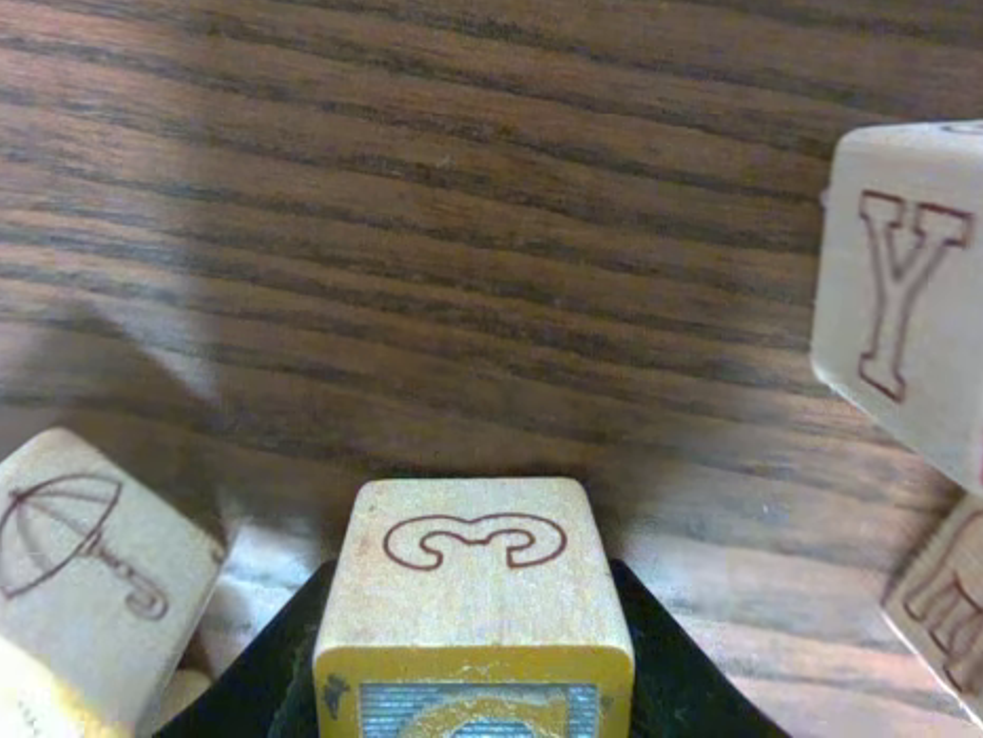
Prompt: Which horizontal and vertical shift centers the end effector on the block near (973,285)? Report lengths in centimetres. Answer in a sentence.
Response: Jog 4.4 cm right and 5.3 cm up.

